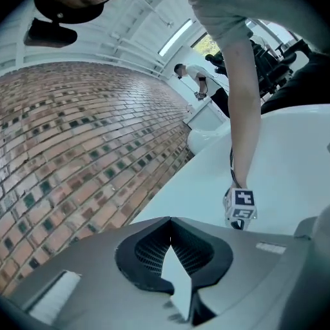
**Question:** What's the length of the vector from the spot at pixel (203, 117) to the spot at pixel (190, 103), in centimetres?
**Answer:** 166 centimetres

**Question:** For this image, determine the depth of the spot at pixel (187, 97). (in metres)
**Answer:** 2.43 metres

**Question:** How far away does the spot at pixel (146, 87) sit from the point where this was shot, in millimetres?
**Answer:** 1269 millimetres

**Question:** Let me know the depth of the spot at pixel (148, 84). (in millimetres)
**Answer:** 1412 millimetres

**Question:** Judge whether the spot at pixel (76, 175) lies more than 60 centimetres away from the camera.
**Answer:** No

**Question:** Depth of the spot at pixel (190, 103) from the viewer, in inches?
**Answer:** 98 inches

